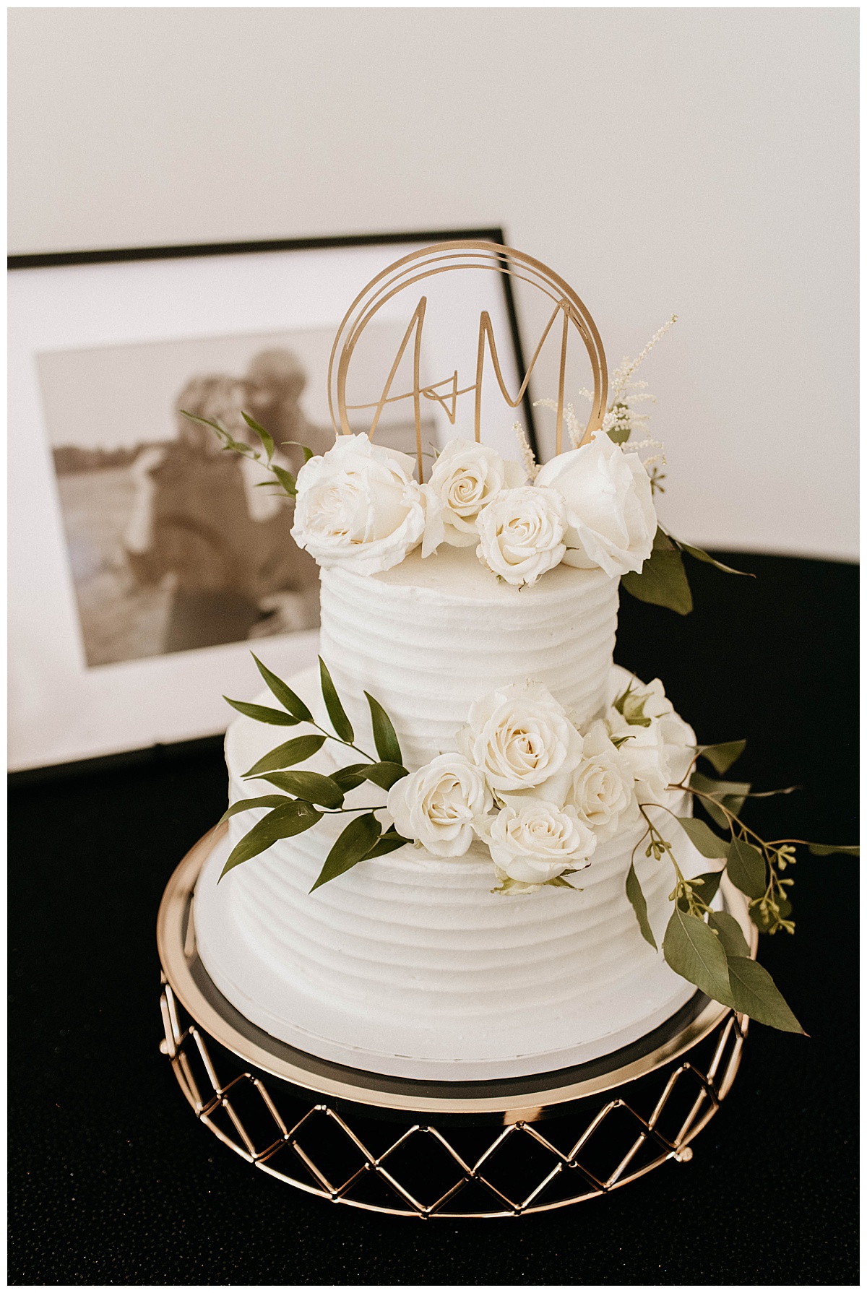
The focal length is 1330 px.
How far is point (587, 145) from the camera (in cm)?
121.6
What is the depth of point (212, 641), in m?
1.149
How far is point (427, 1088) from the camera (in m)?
0.651
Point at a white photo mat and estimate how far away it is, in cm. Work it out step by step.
Position in the image: (37, 519)
Edges: (9, 763), (300, 247)
Span in the image = √((300 - 9)² + (763 - 247)²) = 592 px
True span ≈ 49.3 cm
Depth = focal length × true span / span in the image = 1330 × 49.3 / 592 = 110.8 cm
